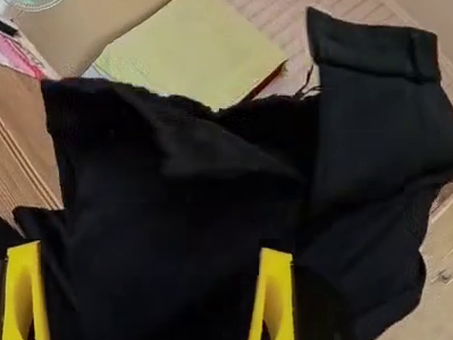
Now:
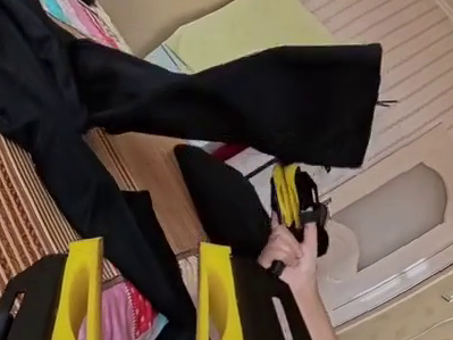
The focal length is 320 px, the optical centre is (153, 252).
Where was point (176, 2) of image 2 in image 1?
[101, 21]
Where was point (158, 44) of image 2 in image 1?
[88, 66]
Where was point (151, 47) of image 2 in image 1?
[82, 69]
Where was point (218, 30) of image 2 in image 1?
[147, 42]
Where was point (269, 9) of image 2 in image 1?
[194, 13]
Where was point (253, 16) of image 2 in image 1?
[180, 23]
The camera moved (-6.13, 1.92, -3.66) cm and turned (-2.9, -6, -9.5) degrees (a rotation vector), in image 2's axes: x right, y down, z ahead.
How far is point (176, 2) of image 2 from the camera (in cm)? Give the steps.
Match in image 1: (101, 21)
Lens distortion: too large to triangulate
Depth by eye ≈ 222.4 cm
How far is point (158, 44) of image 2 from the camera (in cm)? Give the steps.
Match in image 1: (88, 66)
Lens distortion: too large to triangulate
Depth by eye ≈ 265.6 cm
